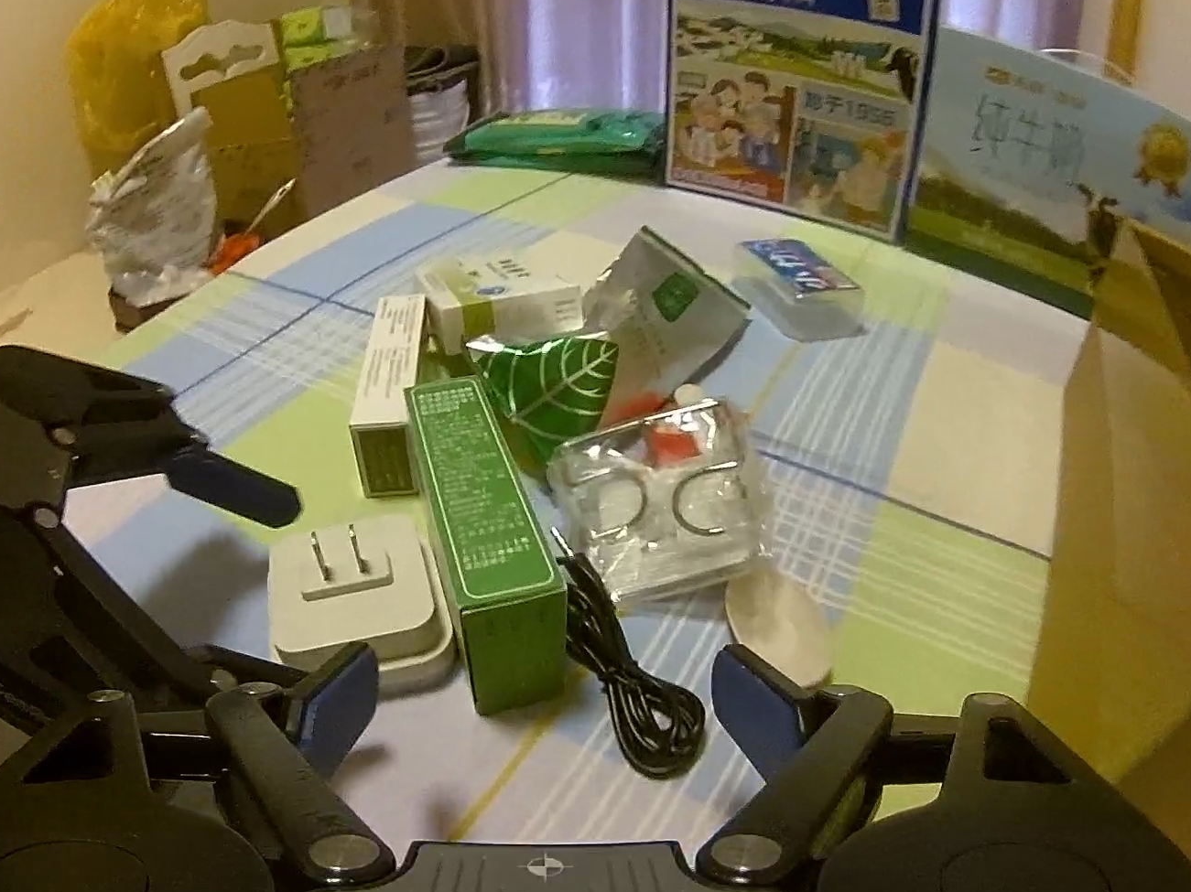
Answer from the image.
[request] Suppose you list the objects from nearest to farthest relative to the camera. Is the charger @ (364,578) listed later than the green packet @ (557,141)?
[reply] no
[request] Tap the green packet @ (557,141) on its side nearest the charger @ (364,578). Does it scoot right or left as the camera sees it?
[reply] right
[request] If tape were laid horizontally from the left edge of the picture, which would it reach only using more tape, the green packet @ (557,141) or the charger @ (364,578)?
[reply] the green packet
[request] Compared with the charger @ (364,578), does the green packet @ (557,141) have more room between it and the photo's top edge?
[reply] no
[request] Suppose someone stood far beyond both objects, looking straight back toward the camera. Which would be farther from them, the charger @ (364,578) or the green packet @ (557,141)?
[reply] the charger
